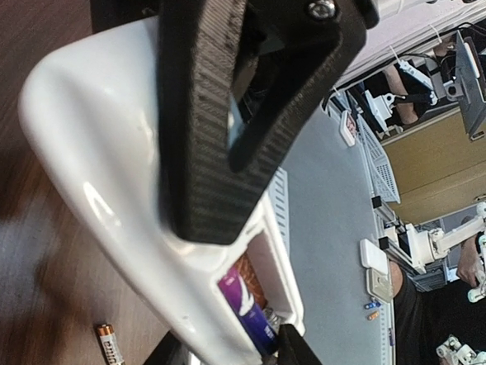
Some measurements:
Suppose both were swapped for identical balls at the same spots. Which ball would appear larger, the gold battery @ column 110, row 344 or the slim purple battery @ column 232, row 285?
the slim purple battery
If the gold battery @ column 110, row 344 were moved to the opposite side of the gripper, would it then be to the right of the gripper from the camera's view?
yes
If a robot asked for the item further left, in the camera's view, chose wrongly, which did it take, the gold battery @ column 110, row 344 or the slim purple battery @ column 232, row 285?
the slim purple battery
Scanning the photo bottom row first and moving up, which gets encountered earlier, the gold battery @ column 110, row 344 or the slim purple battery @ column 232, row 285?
the gold battery
